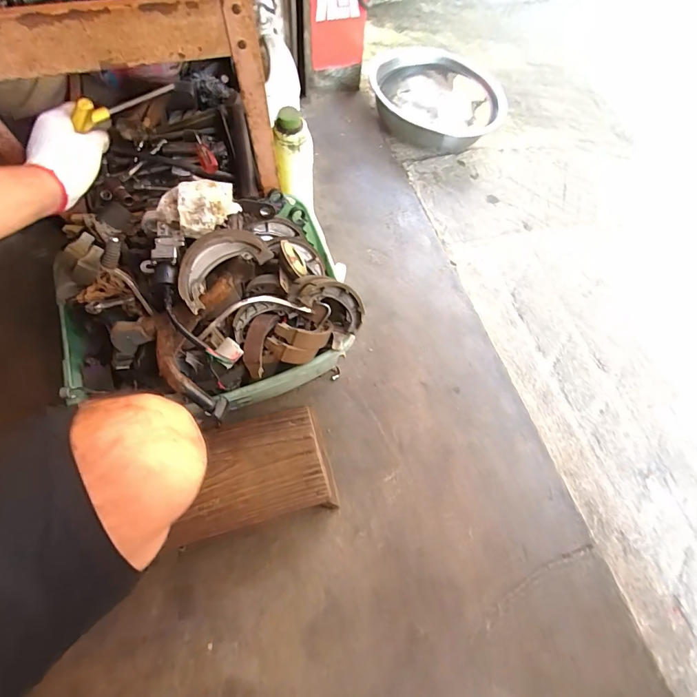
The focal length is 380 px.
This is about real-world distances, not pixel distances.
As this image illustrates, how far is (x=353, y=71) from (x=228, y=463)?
1015mm

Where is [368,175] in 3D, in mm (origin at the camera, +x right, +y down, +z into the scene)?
(51, -432, 961)

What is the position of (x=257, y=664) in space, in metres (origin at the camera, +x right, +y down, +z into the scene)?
(-0.138, 0.477, 0.579)

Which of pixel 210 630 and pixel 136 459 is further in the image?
pixel 210 630

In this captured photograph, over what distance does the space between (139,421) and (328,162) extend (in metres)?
0.845

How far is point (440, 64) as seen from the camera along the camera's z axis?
1.040m

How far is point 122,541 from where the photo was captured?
29.0 cm

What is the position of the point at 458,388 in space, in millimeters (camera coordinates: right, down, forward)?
(216, 79, 756)

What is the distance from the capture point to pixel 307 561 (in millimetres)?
638

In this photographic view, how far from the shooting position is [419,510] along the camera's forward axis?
0.669 meters

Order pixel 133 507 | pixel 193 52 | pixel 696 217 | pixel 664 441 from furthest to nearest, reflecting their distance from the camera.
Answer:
pixel 696 217
pixel 664 441
pixel 193 52
pixel 133 507

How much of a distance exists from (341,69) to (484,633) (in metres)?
1.255

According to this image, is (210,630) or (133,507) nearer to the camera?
(133,507)

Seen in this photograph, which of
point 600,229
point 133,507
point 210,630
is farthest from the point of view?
point 600,229

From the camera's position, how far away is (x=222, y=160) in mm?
745

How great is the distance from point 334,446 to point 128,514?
445 mm

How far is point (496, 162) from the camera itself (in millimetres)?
1045

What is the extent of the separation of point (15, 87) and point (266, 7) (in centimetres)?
51.2

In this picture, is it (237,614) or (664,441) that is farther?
(664,441)

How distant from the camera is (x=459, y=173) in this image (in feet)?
3.291

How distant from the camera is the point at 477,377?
76.1 centimetres

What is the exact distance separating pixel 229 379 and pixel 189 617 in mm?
386

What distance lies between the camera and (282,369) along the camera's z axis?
0.585 metres
